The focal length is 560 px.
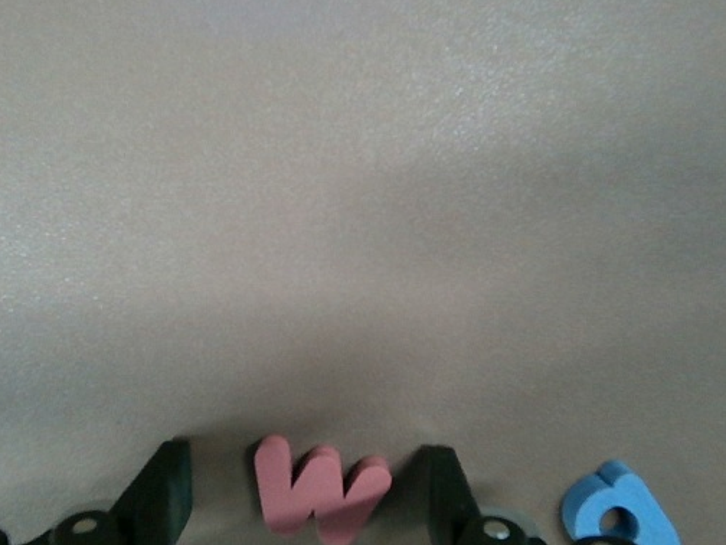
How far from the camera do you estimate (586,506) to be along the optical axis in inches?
5.92

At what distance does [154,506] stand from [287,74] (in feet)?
0.357

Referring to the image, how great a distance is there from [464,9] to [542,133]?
3.7cm

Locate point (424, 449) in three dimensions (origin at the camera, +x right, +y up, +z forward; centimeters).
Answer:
(1.7, -4.8, 15.3)

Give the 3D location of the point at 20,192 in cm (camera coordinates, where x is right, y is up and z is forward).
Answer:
(-8.8, 2.1, 14.0)

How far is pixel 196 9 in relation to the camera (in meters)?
0.138

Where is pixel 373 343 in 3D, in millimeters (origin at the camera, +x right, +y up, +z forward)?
(3, -19, 149)

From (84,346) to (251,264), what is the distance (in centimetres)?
5.0

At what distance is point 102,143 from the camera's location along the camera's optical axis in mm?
140

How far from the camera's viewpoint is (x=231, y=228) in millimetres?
144

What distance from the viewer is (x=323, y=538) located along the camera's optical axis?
147 mm

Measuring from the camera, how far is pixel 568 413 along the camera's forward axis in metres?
0.154

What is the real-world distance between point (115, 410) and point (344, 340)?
64mm

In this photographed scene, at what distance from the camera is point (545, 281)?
0.491ft

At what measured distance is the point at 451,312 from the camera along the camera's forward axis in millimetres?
149

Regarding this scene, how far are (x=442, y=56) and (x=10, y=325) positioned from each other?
0.435 feet

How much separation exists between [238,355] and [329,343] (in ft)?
0.080

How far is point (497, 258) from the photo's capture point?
14.8cm
